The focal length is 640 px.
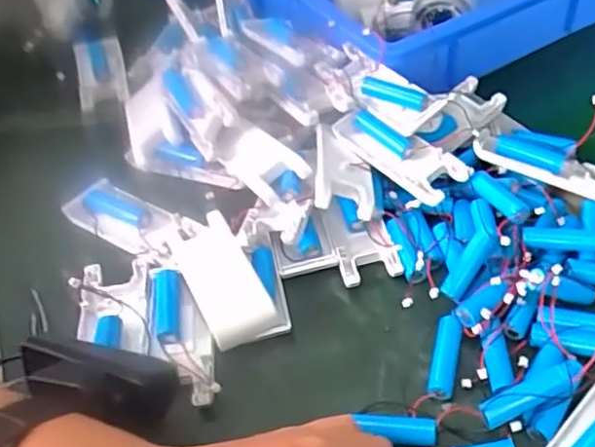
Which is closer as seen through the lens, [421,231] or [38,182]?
[421,231]

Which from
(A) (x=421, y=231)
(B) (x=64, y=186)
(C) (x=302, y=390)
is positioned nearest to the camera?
(C) (x=302, y=390)

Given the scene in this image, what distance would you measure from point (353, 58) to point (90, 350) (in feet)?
0.920

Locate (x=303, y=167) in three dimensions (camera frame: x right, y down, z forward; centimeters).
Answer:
(0.6, -3.9, 44.9)

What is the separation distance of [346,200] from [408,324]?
9.6cm

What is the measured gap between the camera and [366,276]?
0.426 meters

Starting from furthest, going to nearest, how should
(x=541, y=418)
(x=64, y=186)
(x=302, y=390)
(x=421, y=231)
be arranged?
(x=64, y=186) > (x=421, y=231) > (x=302, y=390) > (x=541, y=418)

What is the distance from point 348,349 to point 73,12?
1.712 ft

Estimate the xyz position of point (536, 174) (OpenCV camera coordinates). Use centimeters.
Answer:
(16.9, -3.5, 43.5)

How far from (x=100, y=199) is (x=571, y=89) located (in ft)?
1.423

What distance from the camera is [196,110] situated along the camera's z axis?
50.0 cm

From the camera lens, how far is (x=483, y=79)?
0.541 metres

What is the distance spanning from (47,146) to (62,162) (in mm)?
25

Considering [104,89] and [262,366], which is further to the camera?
[104,89]

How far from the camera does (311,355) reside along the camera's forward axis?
0.398 metres

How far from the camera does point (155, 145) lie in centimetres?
52.3

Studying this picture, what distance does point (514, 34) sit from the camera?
1.693 ft

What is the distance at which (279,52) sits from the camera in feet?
1.712

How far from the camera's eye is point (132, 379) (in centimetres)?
32.5

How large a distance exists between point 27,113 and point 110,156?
0.361 feet

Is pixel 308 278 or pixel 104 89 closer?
pixel 308 278

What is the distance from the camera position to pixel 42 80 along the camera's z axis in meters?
0.632

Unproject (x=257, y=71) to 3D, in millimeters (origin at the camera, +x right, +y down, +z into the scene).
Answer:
(-27, -115, 501)
